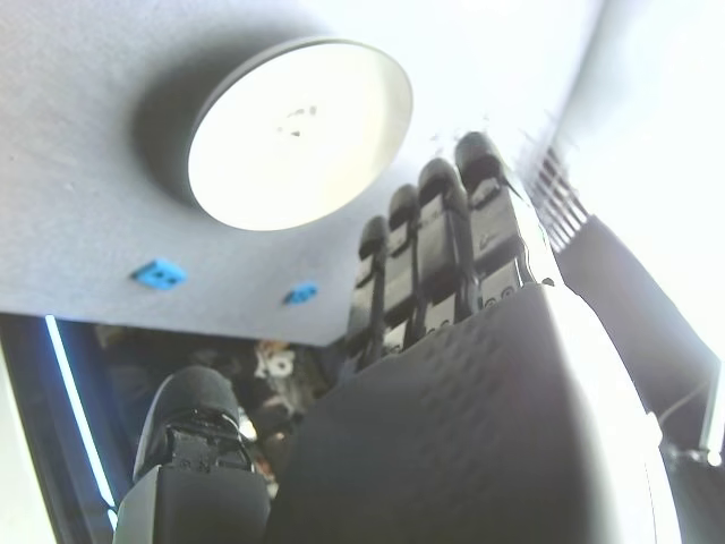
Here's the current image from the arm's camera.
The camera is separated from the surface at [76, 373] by 55.2 cm.
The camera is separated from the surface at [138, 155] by 24.8 cm.
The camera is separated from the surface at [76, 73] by 18.7 cm.
